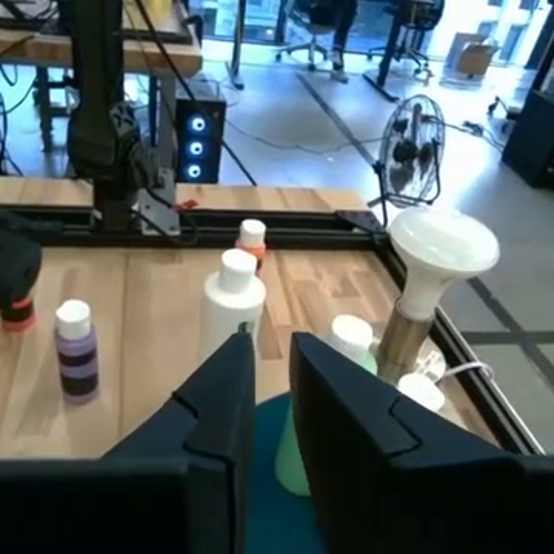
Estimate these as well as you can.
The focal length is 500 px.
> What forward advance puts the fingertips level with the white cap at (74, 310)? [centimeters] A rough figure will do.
Approximately 27 centimeters.
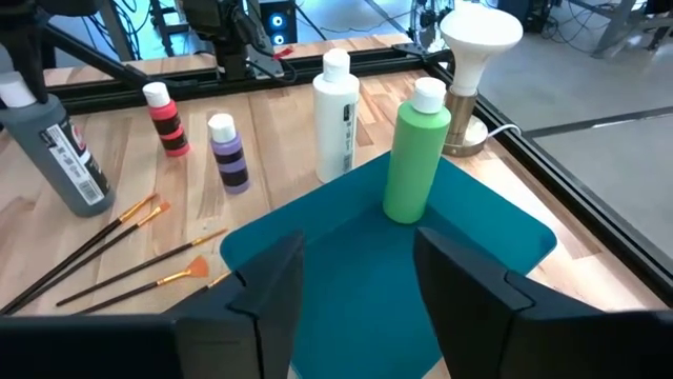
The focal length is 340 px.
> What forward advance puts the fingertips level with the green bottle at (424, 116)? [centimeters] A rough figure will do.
Approximately 22 centimeters.
